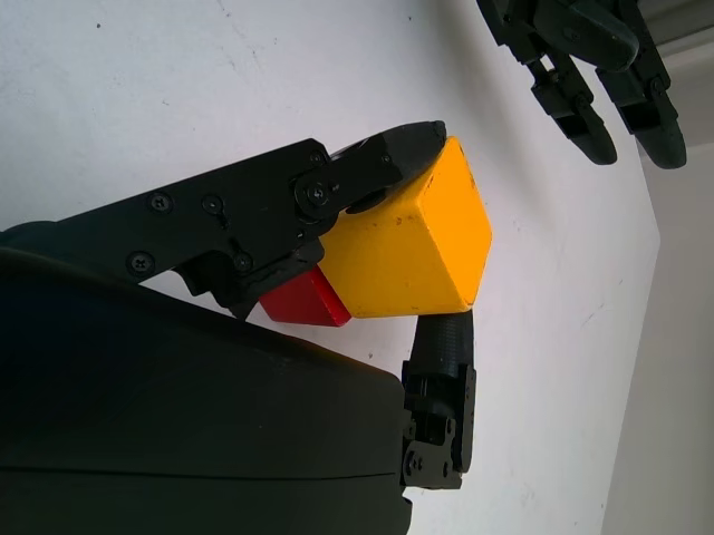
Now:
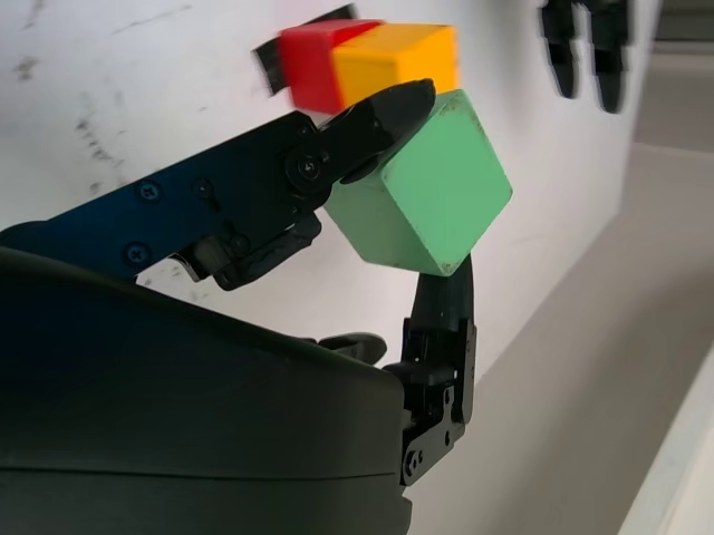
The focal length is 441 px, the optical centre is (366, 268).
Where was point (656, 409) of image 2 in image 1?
out of view
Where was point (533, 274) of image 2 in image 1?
[610, 347]
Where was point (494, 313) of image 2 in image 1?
[590, 413]
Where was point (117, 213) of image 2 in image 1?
on the gripper
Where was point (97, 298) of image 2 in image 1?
on the gripper
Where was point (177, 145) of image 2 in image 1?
hidden
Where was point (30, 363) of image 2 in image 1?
on the gripper
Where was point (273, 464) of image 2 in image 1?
on the gripper
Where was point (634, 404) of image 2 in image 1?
out of view
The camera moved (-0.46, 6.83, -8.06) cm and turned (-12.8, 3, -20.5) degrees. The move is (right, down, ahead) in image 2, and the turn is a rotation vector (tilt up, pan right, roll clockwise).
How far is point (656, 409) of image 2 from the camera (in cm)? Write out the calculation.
In image 1: out of view, so can't triangulate
Estimated depth ≈ 77.3 cm
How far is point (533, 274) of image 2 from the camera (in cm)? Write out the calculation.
In image 1: (610, 347)
Lens distortion: small
Without the rotation = (610, 347) rotated by (12.8, -3, 20.5) degrees = (550, 321)
Shift in y = 321 - 274 = 47 px
Pixels from centre = 321 - 268 = 53 px
Depth = (focal length × move down - pixels from centre × move ahead) / shift = (441 × 6.83 - 53 × (-8.06)) / 47 = (3012.03 - (-427.18)) / 47 = 3439.21 / 47 = 73.2 cm
